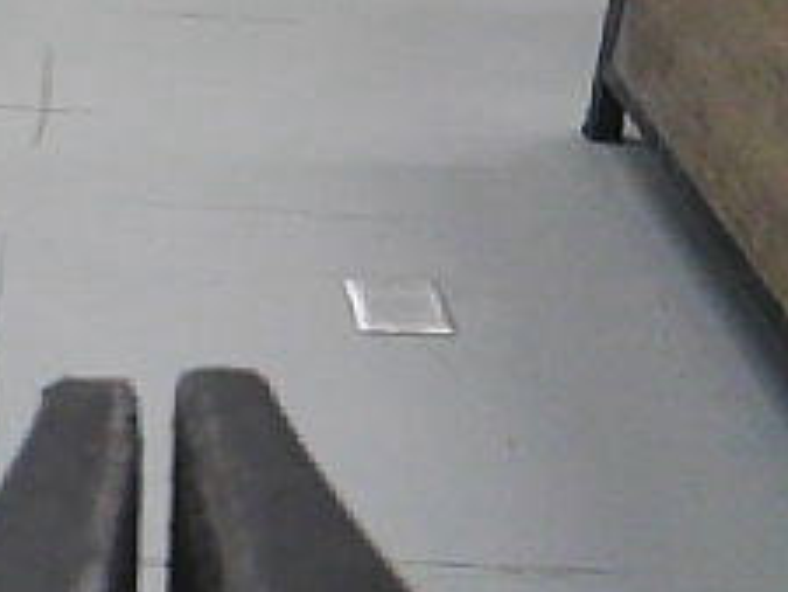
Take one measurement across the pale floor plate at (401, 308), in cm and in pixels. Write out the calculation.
True size ≈ 11.5 cm
Endpoints: (347, 306), (445, 311)
Size in the image = √((445 - 347)² + (311 - 306)²) = 98 px
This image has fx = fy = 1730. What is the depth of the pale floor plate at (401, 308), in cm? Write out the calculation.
Distance from the camera = focal length · true size / size in the image = 1730 · 11.5 / 98 = 203.0 cm
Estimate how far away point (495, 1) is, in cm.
306.0
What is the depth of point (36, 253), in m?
2.14
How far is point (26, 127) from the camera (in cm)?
247.6
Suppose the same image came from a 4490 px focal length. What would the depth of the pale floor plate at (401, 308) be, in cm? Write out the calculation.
Distance from the camera = focal length · true size / size in the image = 4490 · 11.5 / 98 = 526.9 cm
